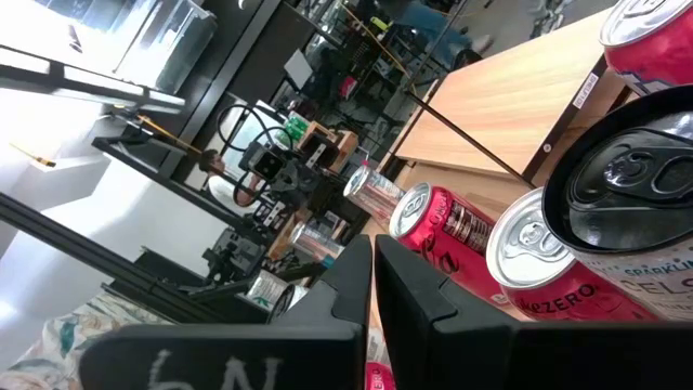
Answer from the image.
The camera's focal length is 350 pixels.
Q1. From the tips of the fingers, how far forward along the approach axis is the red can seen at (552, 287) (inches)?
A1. 1.3 inches

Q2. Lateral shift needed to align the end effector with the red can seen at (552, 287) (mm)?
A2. 81 millimetres right

